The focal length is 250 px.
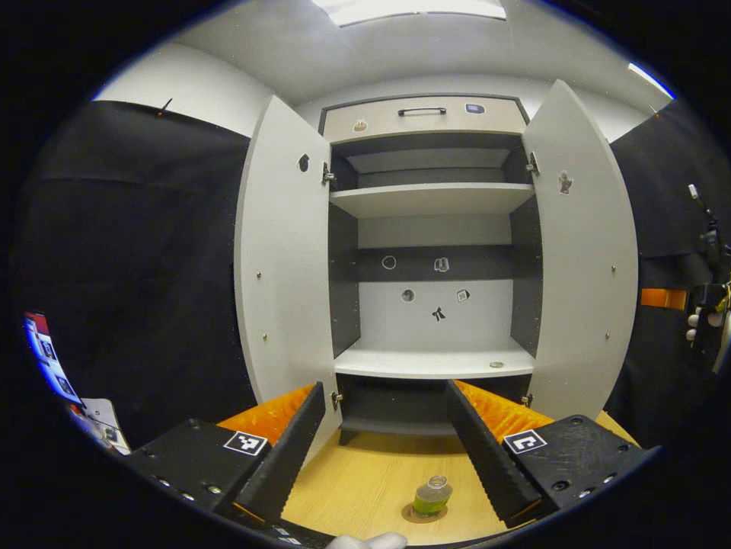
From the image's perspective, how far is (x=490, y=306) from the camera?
0.65 metres

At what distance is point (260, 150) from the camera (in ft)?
0.94

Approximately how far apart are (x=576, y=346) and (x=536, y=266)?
0.819ft

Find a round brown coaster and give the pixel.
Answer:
[423, 515]

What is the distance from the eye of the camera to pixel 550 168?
0.30 meters

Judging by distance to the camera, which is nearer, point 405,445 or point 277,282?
point 277,282

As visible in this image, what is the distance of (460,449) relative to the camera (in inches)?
18.45

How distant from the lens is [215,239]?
0.83 metres

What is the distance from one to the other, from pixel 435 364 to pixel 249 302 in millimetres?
421

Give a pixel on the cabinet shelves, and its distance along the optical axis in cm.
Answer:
(432, 362), 51.5 cm

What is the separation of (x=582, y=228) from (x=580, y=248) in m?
0.03

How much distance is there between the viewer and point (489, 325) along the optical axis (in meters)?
0.65

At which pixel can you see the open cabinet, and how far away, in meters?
[432,201], 0.555 meters

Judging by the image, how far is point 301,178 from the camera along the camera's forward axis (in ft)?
1.31

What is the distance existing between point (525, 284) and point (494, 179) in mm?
382

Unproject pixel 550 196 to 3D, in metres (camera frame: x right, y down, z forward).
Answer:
(0.327, -0.163, 0.324)

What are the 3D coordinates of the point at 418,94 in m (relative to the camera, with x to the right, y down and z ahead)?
(0.115, -0.495, 0.426)

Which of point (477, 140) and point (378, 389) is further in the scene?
point (378, 389)

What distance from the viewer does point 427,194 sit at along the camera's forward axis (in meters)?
0.50

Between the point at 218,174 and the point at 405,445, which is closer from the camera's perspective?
the point at 405,445
